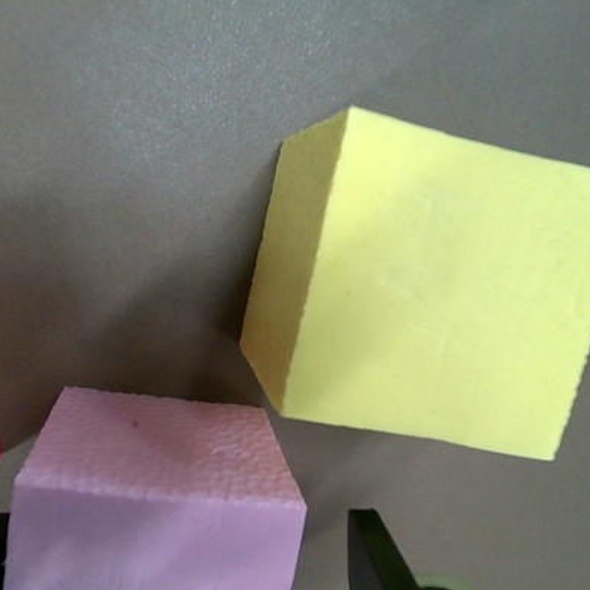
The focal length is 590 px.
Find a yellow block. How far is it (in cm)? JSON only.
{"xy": [435, 270], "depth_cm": 11.3}
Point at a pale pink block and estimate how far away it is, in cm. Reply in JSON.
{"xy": [159, 509], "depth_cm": 11.8}
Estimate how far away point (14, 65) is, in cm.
15.3
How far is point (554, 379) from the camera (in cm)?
12.0
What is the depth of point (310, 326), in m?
0.113
